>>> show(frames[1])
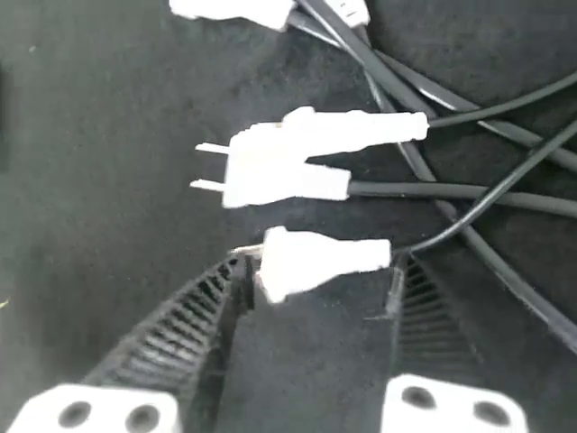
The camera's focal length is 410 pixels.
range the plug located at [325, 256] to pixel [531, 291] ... 0.056 metres.
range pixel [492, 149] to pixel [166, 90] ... 0.112 metres.
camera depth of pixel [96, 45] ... 0.164 metres.
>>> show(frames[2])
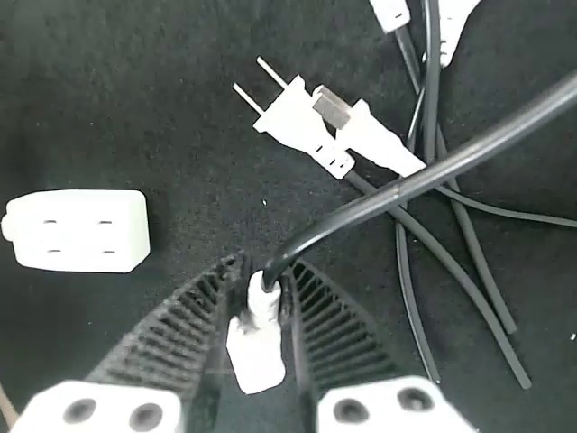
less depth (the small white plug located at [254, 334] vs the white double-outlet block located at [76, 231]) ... The small white plug.
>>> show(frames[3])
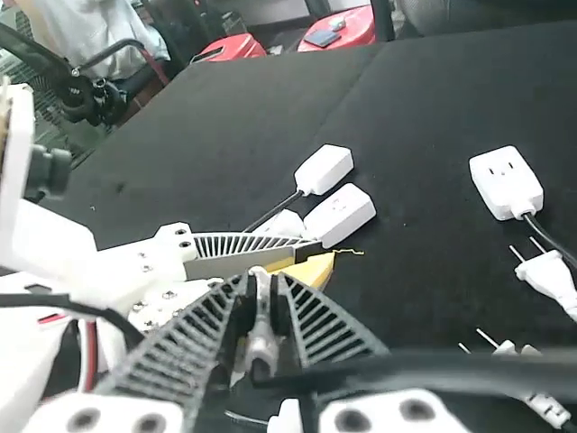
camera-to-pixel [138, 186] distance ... 0.483 metres.
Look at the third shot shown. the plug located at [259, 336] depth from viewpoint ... 0.114 metres.
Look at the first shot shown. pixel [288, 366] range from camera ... 0.148 metres.
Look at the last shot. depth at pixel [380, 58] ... 0.440 metres.
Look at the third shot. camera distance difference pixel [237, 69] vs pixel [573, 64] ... 0.264 metres.
